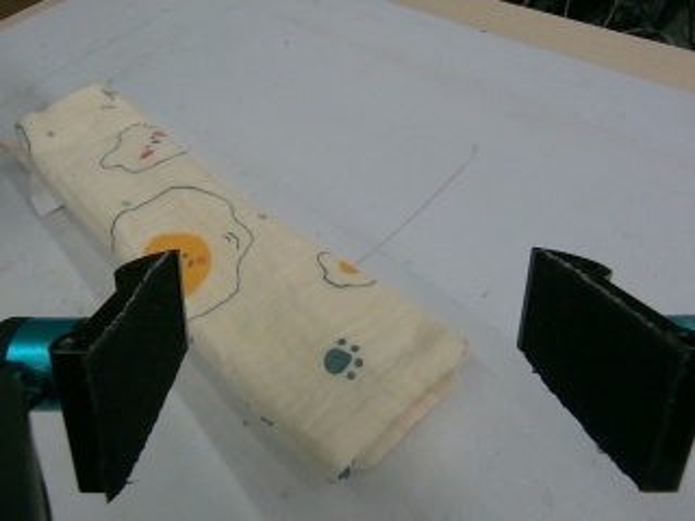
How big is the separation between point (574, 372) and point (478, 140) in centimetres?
21.4

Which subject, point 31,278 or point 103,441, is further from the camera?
point 31,278

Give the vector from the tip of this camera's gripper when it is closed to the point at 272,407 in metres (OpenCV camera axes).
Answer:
(-0.025, 0.045, 0.052)

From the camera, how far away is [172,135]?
1.021 feet

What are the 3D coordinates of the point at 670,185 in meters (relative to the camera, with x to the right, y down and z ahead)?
(0.161, -0.038, 0.252)

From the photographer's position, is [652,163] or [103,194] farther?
[652,163]

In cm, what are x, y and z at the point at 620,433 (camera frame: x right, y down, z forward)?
(4.4, 2.8, 8.1)

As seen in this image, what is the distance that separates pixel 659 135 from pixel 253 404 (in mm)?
260

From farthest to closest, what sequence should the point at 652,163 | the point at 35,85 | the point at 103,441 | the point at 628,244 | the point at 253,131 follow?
1. the point at 35,85
2. the point at 253,131
3. the point at 652,163
4. the point at 628,244
5. the point at 103,441

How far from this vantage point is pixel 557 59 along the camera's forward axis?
1.067 ft

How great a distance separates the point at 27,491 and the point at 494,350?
0.608 ft

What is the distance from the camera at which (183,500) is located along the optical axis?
17.3cm

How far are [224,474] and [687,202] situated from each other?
24.8 cm

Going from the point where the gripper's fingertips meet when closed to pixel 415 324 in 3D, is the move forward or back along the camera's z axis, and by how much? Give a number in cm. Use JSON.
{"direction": "forward", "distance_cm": 7.3}

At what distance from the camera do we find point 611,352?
0.083 meters

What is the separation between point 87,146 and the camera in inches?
10.79

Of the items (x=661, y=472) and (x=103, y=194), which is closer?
(x=661, y=472)

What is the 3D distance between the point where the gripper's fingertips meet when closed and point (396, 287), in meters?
0.115

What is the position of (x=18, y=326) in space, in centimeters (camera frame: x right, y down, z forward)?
(-5.3, 1.1, 7.0)

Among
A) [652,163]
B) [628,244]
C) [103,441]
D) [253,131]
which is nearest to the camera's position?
[103,441]

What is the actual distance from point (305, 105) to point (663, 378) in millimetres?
285

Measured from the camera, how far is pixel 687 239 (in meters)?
0.232

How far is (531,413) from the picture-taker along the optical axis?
0.614 ft

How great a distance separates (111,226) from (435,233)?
6.30 inches

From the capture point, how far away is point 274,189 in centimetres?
27.1

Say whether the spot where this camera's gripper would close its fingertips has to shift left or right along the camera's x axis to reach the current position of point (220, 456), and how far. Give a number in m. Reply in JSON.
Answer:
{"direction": "left", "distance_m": 0.049}

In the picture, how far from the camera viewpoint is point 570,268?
3.66 inches
